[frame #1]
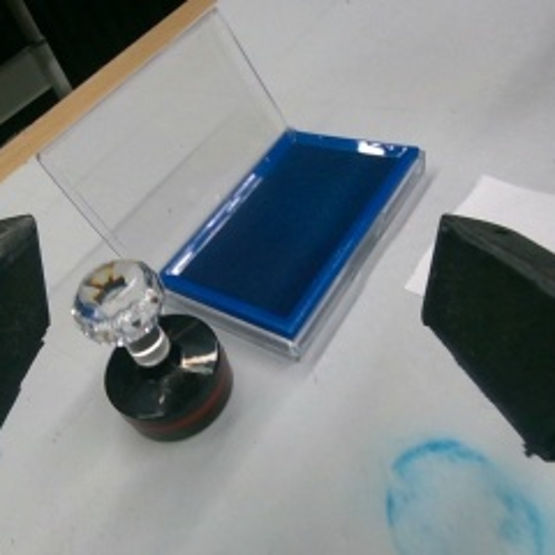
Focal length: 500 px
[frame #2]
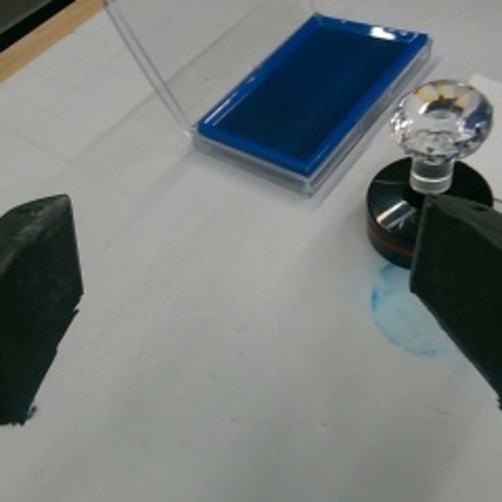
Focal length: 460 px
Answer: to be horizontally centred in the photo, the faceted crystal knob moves left.
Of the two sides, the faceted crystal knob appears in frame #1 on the left.
